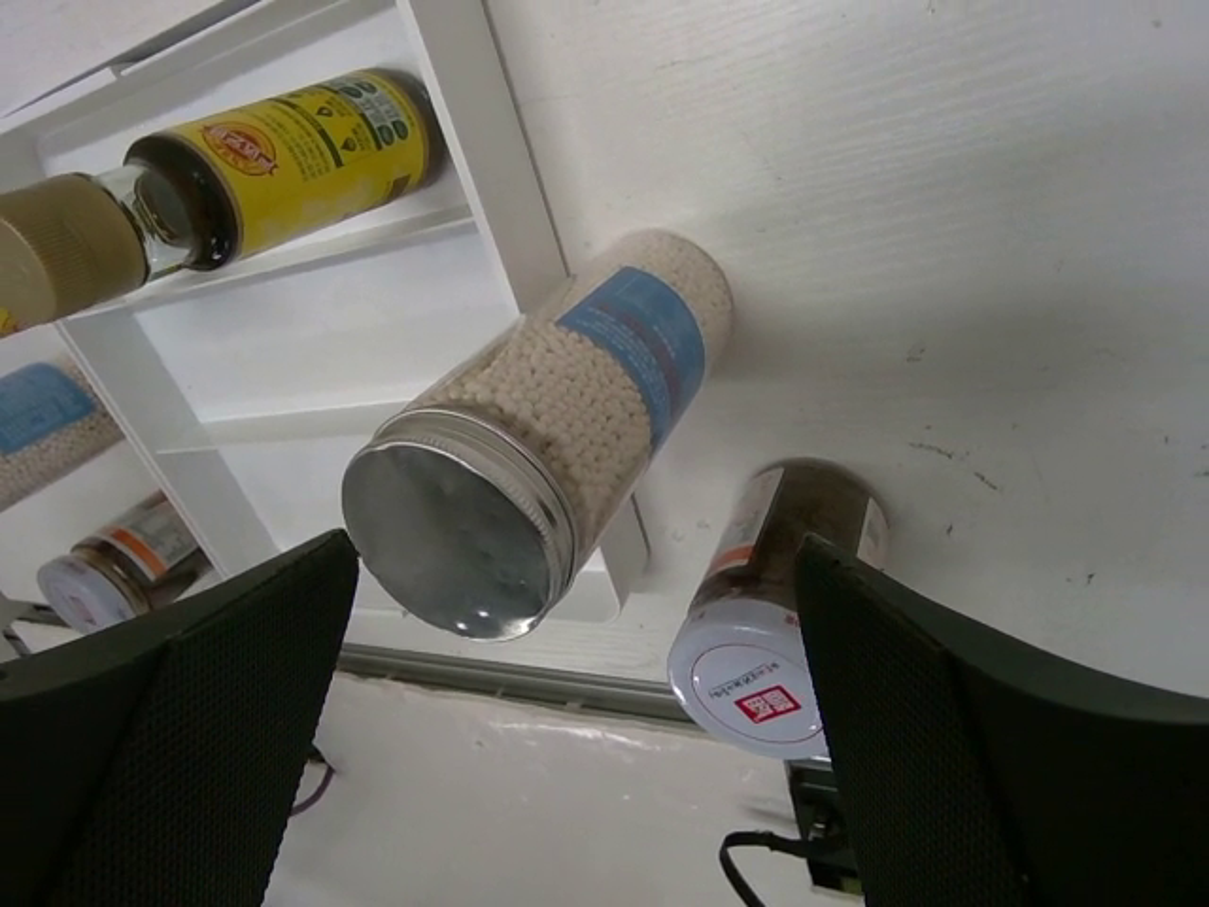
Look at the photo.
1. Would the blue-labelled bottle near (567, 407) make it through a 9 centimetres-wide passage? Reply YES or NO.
YES
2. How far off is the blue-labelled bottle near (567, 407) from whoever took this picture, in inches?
Estimated at 6.9 inches.
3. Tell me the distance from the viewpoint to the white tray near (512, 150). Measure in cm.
Estimated at 25.7 centimetres.
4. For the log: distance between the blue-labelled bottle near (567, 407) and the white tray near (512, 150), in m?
The distance is about 0.128 metres.
